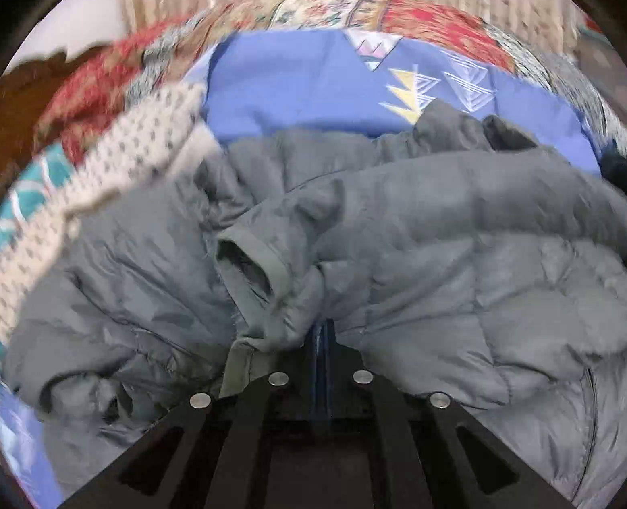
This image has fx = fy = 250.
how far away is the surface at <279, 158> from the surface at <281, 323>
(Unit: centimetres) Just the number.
12.8
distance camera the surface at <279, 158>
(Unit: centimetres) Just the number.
18.1
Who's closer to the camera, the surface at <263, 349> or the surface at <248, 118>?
surface at <263, 349>
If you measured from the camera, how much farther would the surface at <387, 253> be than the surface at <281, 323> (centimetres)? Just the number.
2.1
